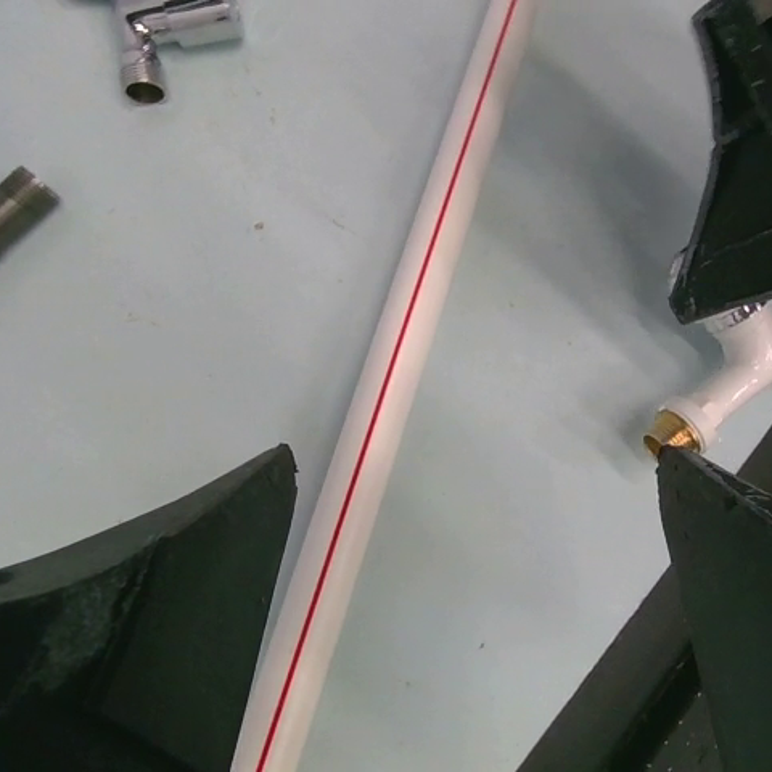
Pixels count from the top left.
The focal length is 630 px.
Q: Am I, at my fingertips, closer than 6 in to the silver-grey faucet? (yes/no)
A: No.
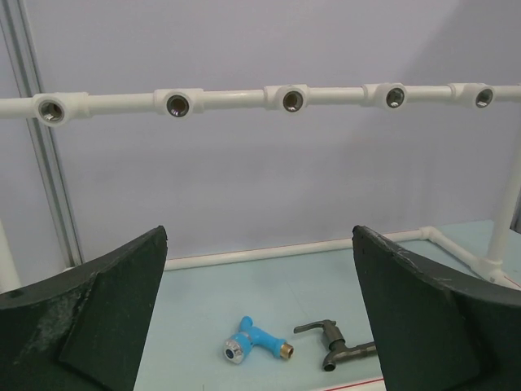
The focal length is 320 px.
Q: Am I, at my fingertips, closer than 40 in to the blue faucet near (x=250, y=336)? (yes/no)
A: Yes.
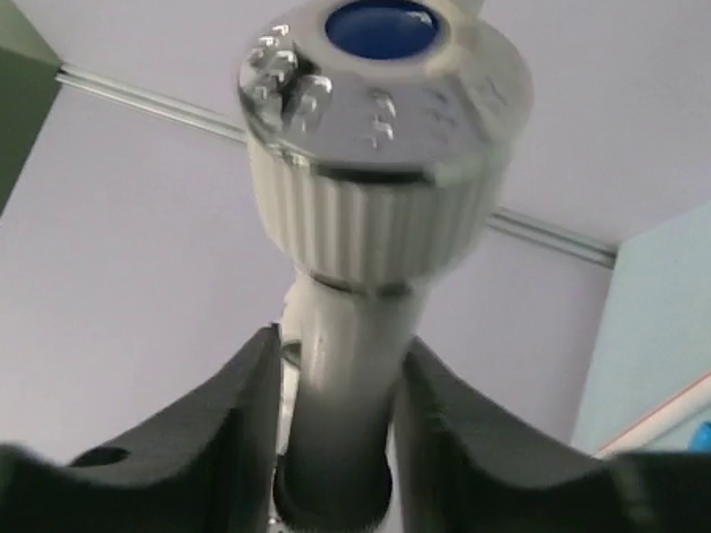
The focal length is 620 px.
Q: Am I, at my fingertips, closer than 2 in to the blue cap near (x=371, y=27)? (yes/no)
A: No.
